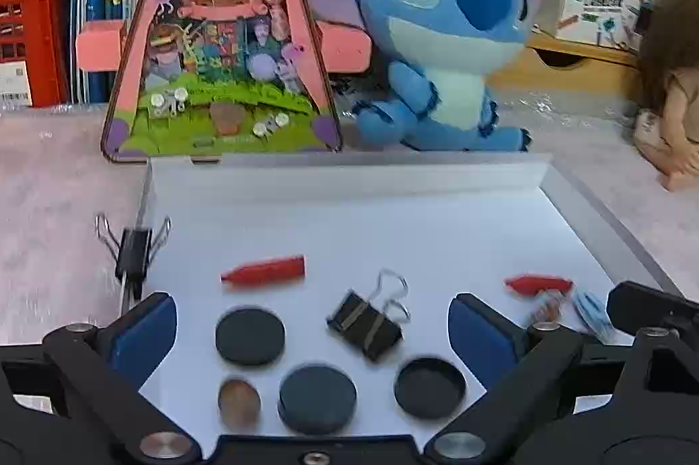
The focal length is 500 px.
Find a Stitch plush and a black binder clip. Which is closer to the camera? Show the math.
Stitch plush: at (447, 8), depth ≈ 34.0 cm
Black binder clip: at (369, 326), depth ≈ 23.8 cm
Depths: 23.8 < 34.0
Answer: black binder clip
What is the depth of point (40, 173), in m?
0.332
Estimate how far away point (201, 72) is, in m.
0.354
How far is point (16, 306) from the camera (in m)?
0.229
